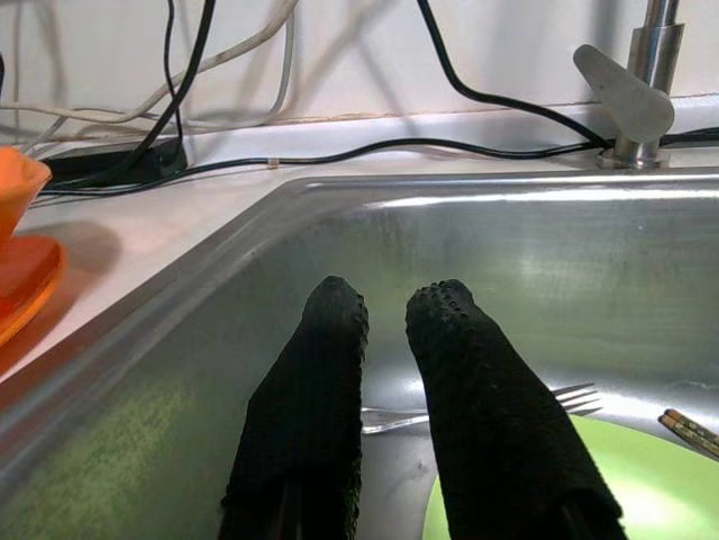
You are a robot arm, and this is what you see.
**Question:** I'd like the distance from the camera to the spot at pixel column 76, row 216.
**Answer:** About 36.5 cm from the camera.

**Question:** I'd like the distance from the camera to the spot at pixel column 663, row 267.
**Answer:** About 29.3 cm from the camera.

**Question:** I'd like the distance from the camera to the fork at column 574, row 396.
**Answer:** About 34.0 cm from the camera.

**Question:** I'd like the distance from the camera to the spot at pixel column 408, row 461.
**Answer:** About 32.7 cm from the camera.

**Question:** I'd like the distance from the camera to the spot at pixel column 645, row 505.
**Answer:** About 26.0 cm from the camera.

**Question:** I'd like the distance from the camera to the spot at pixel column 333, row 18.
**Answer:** About 38.6 cm from the camera.

